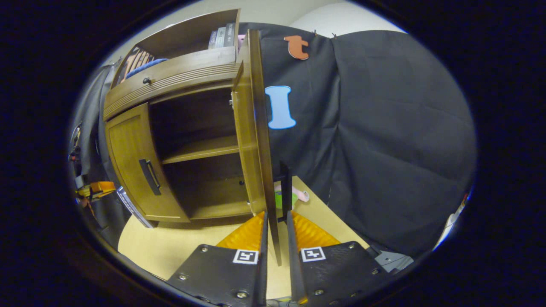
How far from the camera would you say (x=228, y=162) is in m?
0.74

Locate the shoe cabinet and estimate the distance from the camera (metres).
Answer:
(170, 140), 0.555 metres

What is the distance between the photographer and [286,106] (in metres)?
0.83

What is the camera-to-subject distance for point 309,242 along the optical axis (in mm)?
77

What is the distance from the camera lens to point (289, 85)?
807 millimetres

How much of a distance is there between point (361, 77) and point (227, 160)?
1.07 meters

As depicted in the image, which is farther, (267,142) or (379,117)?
(379,117)

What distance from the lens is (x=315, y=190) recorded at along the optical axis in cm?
108.9

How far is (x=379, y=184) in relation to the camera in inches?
26.62

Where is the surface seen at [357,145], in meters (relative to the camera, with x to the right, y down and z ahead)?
(0.579, -0.088, 0.821)

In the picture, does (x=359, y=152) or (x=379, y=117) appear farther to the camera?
(x=359, y=152)

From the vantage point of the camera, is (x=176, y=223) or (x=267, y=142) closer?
(x=267, y=142)

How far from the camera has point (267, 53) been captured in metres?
0.70

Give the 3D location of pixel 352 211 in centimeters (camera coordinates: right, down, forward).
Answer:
(64.7, 50.9, 90.7)

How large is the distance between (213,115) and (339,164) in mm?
970

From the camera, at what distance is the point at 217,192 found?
630 millimetres

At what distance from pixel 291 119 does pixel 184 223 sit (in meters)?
0.92

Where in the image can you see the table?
(170, 251)

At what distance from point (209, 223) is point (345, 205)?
3.388 feet
